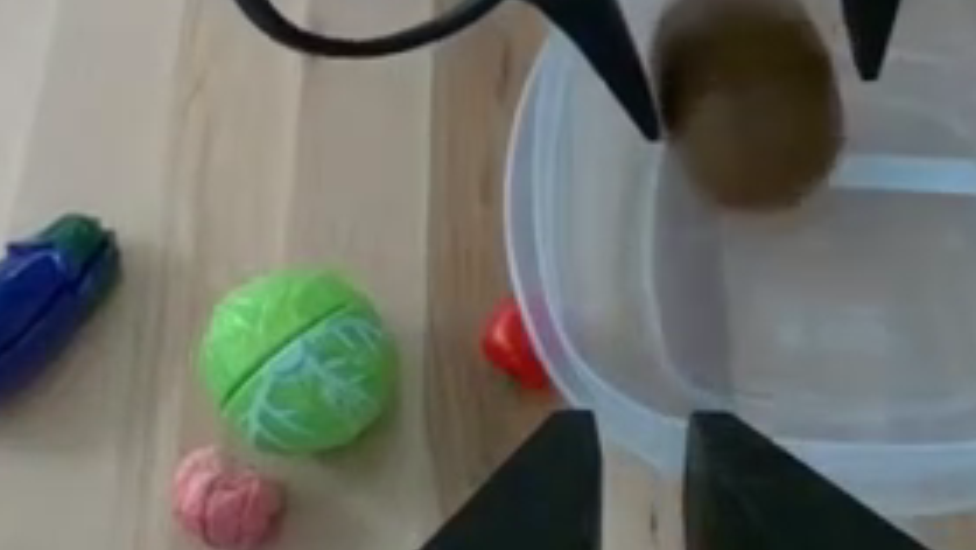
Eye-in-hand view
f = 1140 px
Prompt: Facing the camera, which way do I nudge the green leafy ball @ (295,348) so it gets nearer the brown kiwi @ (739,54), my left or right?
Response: left

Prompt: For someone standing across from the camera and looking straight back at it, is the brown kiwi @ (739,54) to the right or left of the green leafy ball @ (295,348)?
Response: left

